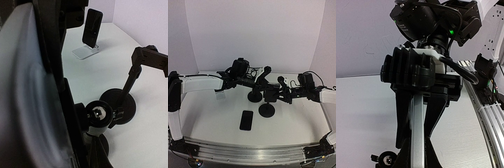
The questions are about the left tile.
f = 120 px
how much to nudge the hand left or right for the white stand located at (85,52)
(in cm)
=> 6.8 centimetres to the right
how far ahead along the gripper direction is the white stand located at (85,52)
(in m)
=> 0.435 metres
